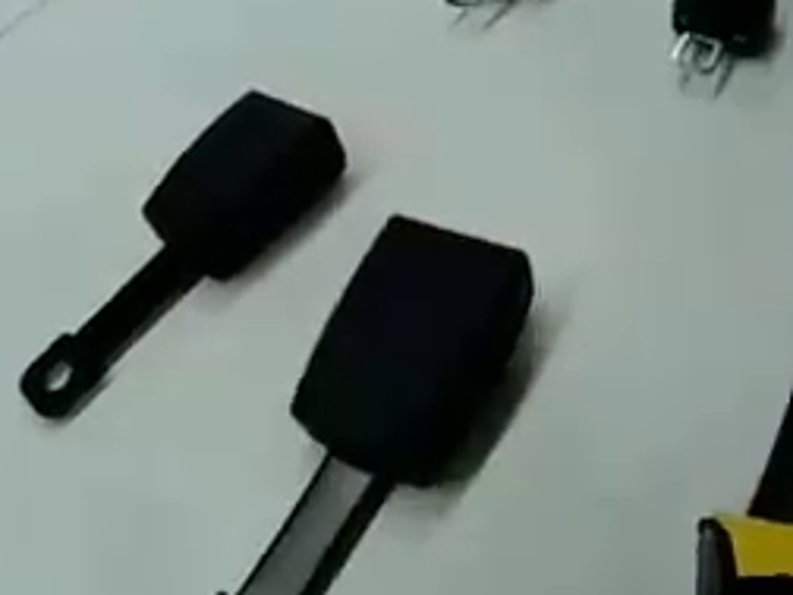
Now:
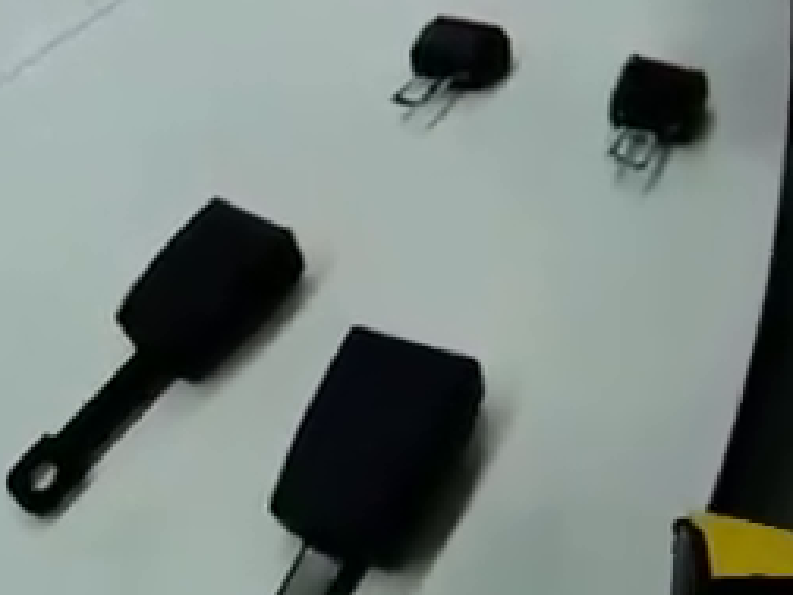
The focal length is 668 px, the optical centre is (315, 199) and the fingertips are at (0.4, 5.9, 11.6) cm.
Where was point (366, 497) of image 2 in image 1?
[398, 405]
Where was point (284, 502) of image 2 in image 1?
[307, 405]
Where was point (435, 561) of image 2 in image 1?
[474, 478]
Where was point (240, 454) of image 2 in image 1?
[265, 350]
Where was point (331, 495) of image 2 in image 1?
[360, 401]
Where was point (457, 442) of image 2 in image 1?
[503, 347]
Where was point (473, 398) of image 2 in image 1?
[521, 297]
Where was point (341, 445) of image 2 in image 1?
[373, 345]
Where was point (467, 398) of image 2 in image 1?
[514, 297]
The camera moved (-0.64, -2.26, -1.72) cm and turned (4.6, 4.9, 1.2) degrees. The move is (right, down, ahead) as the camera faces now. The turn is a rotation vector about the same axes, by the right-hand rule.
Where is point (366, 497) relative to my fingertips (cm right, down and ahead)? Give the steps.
Same point in image 1: (398, 405)
Lens distortion: too large to triangulate
Depth ≈ 18.8 cm
Right of the camera ≈ 1.5 cm
Down from the camera ≈ 9.0 cm
From the fingertips = (right, down, depth) − fingertips = (1.5, 9.0, 18.8) − (0.4, 5.9, 11.6) = (1.1, 3.1, 7.2) cm
Would the fingertips close on that exact spot? no
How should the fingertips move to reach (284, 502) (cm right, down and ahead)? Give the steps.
Same point in image 1: (307, 405)
Lens distortion: too large to triangulate
Depth ≈ 19.7 cm
Right of the camera ≈ -1.0 cm
Down from the camera ≈ 9.6 cm
From the fingertips = (right, down, depth) − fingertips = (-1.0, 9.6, 19.7) − (0.4, 5.9, 11.6) = (-1.4, 3.7, 8.1) cm
Would the fingertips close on that exact spot? no
